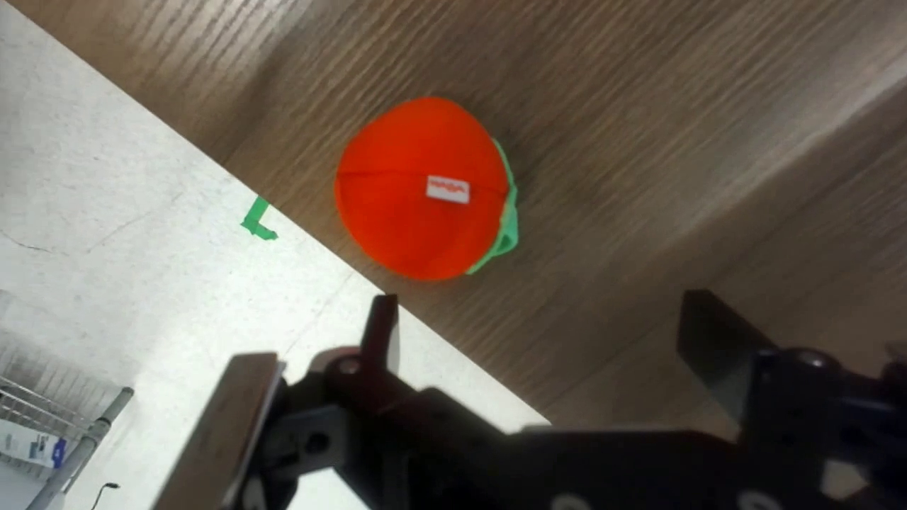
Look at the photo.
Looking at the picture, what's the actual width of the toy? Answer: I'd say 4.9 centimetres.
